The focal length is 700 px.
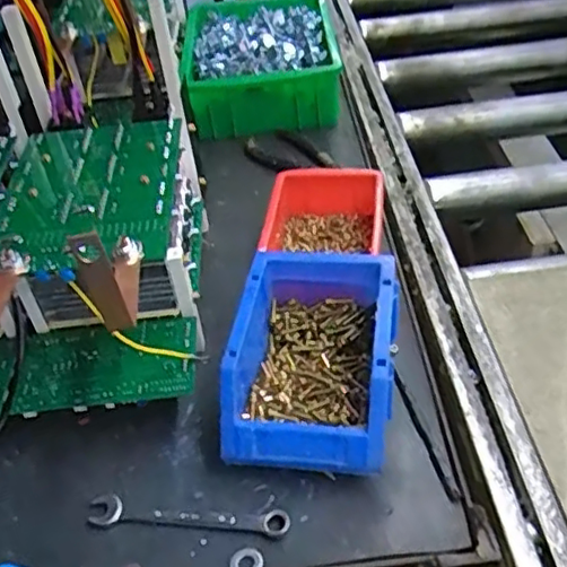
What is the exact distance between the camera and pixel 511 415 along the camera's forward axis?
497 millimetres

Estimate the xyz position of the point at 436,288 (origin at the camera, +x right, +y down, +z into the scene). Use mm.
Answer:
(134, 4, 608)

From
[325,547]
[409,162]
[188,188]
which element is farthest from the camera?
[409,162]

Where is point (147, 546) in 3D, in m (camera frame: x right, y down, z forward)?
(-0.085, 0.165, 0.440)

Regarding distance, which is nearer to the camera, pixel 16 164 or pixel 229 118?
pixel 16 164

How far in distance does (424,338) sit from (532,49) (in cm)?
58.6

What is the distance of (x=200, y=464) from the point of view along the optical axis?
475 millimetres

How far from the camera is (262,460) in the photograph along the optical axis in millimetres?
449

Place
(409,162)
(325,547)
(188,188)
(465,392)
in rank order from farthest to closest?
(409,162), (188,188), (465,392), (325,547)

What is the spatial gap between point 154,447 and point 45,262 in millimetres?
150

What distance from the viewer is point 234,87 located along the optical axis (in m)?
0.756

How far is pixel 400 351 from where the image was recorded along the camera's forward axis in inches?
20.92

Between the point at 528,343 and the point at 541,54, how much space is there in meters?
0.552

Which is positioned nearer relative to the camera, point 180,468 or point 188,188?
point 180,468

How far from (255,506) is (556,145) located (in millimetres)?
775

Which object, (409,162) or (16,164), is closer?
(16,164)

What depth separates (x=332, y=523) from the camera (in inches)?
17.16

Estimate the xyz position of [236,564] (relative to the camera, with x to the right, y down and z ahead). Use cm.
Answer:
(-2.8, 16.9, 42.0)

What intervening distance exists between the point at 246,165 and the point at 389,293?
1.058ft

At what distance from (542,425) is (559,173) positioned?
1.120ft

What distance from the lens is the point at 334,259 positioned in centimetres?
52.0

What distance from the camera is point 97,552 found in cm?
44.4

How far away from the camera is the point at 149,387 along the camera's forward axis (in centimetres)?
48.3
